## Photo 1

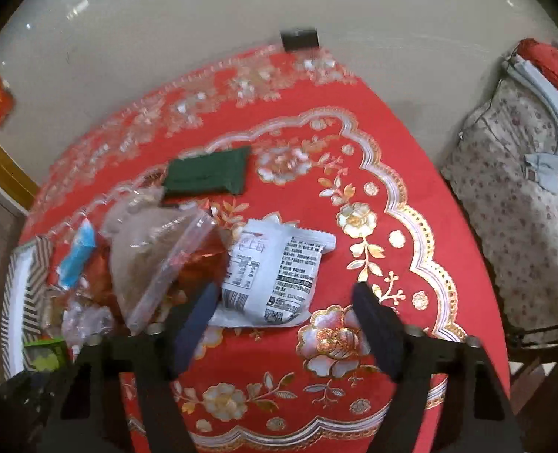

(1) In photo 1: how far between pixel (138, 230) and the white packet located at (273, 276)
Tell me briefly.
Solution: ~0.093 m
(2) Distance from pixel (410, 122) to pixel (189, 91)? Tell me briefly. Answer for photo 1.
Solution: Roughly 0.695 m.
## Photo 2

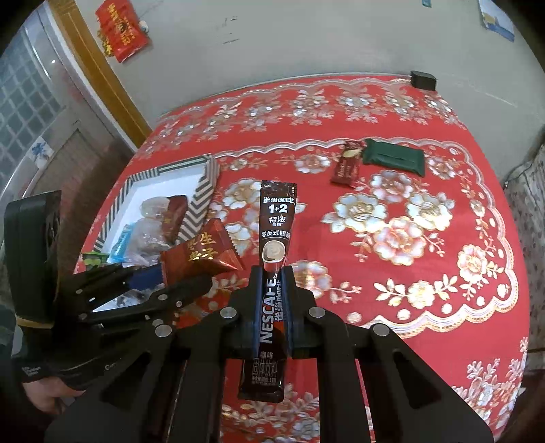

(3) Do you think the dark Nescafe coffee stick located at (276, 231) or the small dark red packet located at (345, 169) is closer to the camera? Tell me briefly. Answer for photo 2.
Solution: The dark Nescafe coffee stick.
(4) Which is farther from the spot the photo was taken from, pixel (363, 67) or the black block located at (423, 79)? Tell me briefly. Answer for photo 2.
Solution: Probably pixel (363, 67).
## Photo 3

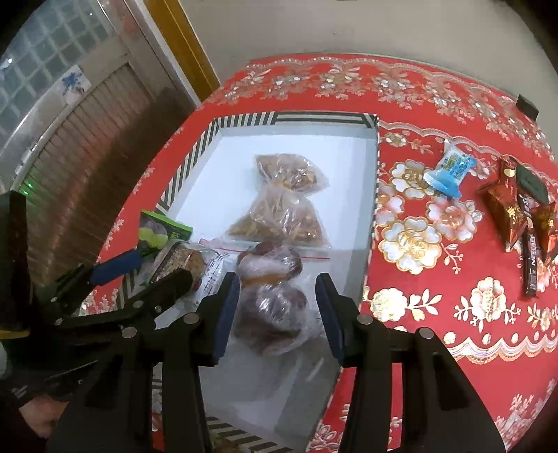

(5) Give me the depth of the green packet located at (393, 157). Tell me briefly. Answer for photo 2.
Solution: 0.243 m, roughly.
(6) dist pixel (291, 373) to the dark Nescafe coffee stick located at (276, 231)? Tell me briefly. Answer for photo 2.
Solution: It's about 0.139 m.
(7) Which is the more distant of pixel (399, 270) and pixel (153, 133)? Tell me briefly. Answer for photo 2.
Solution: My answer is pixel (153, 133).
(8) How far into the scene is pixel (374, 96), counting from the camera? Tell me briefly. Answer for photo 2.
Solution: 0.349 m, roughly.
